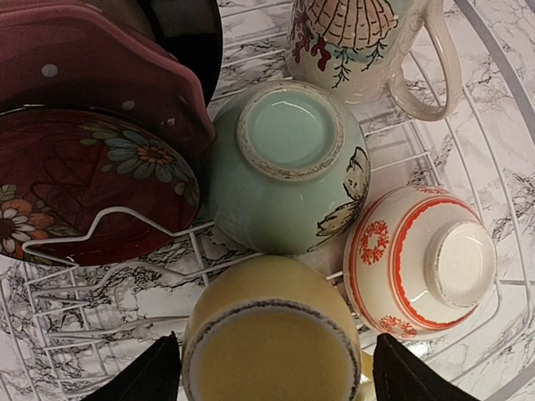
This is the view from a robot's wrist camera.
To keep a napkin apart from the tall cream shell-patterned mug, which side of the photo, left or right, should it be placed on?

left

Which border of the frame, left or right, lies nearest the tall cream shell-patterned mug?

right

